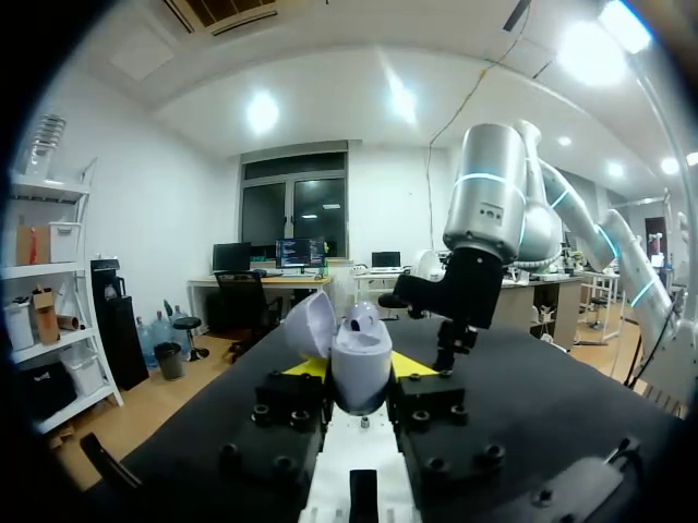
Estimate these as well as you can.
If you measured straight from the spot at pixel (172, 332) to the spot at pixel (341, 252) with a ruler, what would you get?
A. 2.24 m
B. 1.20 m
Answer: A. 2.24 m
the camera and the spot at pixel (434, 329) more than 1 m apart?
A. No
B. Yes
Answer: A. No
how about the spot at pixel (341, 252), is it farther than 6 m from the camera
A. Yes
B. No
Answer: B. No
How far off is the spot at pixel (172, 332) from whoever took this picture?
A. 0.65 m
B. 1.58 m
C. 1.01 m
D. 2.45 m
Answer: B. 1.58 m
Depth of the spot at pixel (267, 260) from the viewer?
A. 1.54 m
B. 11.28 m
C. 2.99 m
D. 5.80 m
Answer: C. 2.99 m
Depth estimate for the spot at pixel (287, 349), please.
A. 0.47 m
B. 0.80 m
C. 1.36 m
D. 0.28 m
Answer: A. 0.47 m
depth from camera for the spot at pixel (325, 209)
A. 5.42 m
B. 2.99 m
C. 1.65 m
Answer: B. 2.99 m
